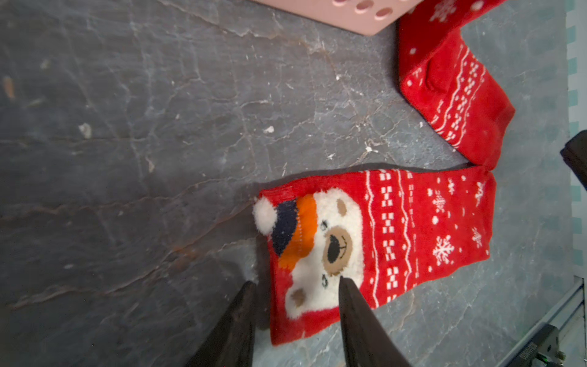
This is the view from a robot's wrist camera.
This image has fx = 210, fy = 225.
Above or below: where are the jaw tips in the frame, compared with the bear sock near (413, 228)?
Below.
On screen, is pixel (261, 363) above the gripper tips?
No.
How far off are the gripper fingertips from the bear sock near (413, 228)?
4.0 inches.
